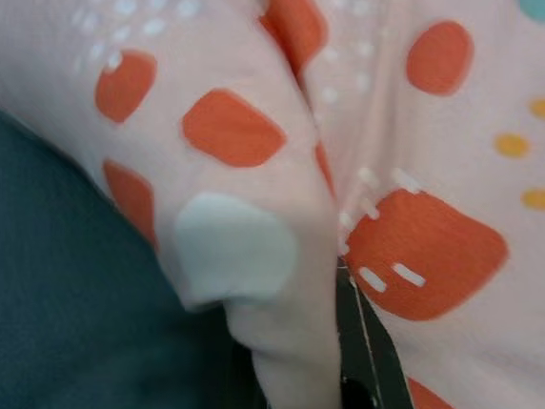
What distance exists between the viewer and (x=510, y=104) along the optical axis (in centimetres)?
9.7

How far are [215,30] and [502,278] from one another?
0.266ft

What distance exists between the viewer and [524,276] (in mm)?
86

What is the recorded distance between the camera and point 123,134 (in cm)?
7.0

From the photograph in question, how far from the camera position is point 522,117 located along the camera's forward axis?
0.313ft

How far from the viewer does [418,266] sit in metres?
0.088

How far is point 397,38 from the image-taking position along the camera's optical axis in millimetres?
101

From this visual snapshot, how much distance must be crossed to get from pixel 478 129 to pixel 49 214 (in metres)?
0.149

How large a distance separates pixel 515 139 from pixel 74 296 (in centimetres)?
13.4

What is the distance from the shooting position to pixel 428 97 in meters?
0.098

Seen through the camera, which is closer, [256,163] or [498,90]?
[256,163]

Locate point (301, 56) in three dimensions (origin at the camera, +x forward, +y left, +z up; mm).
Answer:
(86, -6, 32)

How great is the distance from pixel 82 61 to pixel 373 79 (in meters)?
0.064

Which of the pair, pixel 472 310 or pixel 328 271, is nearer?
pixel 328 271

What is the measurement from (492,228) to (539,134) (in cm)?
2.7

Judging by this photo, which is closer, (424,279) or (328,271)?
(328,271)

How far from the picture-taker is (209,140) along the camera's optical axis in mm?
63

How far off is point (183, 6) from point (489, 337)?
94mm

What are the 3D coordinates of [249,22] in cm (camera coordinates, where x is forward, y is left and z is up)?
(7.6, 0.5, 3.5)

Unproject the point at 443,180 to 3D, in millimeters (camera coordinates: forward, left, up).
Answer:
(93, -41, 6)

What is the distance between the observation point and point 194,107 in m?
0.066
